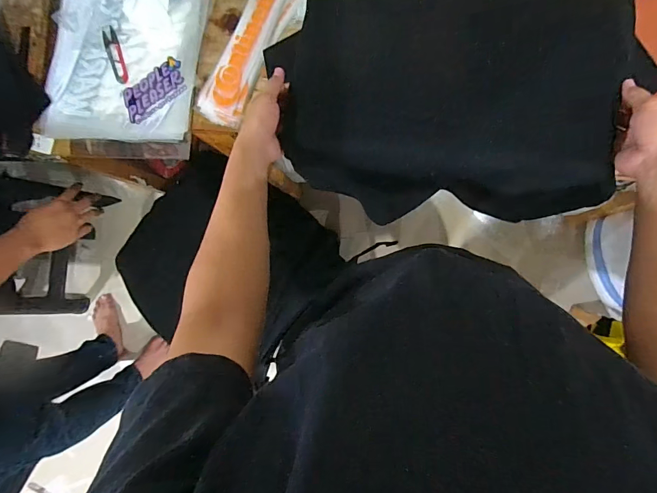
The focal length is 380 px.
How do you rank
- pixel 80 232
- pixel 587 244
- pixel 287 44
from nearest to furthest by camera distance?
pixel 287 44 < pixel 80 232 < pixel 587 244

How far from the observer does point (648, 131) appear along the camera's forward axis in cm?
40.7

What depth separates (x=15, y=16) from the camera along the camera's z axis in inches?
31.37

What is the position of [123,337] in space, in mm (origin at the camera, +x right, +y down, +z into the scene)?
(-846, 374, 1617)

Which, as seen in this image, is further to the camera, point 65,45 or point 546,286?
point 546,286

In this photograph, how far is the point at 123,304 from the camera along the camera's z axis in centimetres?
163.6

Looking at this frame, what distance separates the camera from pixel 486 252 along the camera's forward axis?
4.605 feet

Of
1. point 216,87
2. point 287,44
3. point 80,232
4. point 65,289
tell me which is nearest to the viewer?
point 287,44

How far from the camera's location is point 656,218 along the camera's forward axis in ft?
1.20

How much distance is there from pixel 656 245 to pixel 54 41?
106.8 cm

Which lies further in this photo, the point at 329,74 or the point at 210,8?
the point at 210,8

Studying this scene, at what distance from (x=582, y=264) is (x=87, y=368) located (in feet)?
5.93

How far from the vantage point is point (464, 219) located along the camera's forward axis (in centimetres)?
139.9

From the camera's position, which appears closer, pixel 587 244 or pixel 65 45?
pixel 65 45

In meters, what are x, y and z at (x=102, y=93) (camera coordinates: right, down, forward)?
(-0.428, -0.291, 0.743)

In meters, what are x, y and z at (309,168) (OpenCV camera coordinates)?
(-0.034, -0.147, 0.721)

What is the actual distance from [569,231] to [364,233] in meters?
0.68

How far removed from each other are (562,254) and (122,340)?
67.63 inches

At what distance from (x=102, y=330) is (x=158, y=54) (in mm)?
1231

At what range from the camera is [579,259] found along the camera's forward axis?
121.9 cm

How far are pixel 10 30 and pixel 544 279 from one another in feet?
5.20

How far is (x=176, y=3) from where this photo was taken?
27.43 inches

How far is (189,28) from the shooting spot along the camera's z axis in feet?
2.32
